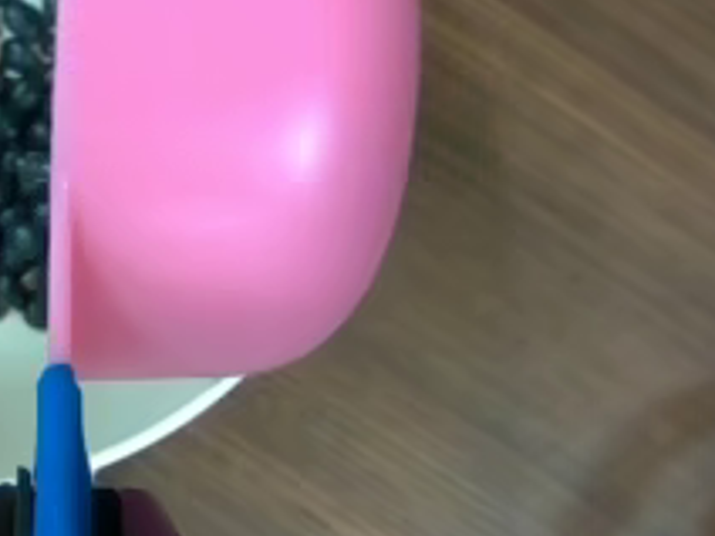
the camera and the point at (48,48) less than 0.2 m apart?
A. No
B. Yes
A
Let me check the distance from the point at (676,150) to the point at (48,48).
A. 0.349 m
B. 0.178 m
B
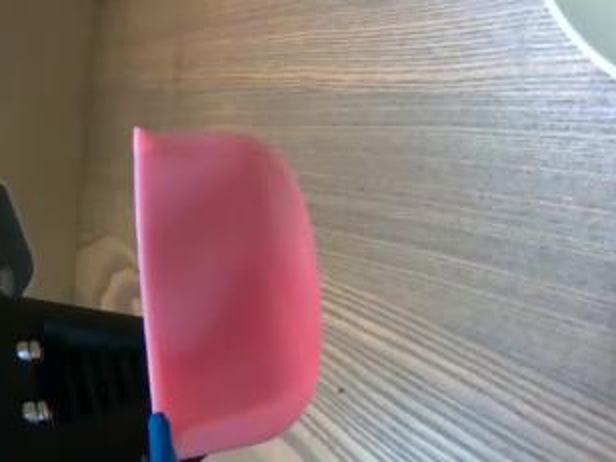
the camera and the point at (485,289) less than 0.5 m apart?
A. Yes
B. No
A
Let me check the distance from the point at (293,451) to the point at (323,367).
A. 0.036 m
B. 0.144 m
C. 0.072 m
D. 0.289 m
C
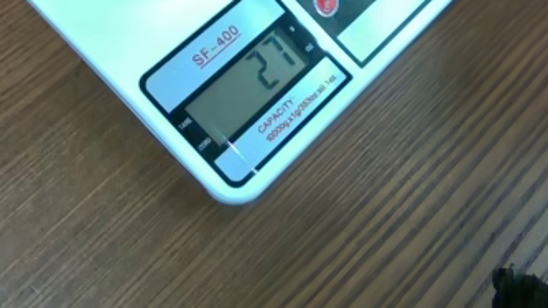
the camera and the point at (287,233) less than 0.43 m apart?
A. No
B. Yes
B
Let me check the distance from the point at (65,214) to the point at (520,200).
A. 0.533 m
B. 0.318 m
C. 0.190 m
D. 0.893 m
C
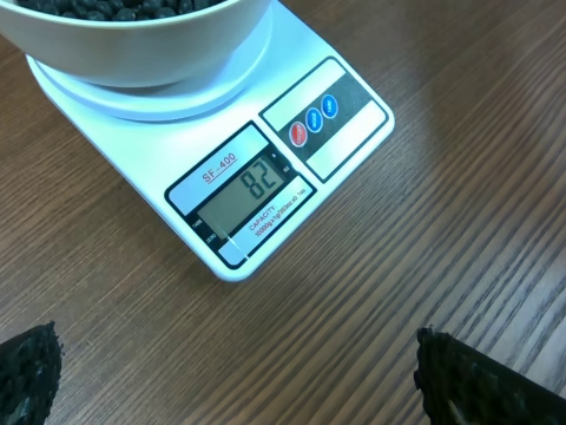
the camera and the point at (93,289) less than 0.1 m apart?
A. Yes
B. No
B
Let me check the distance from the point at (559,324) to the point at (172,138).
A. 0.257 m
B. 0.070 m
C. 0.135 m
A
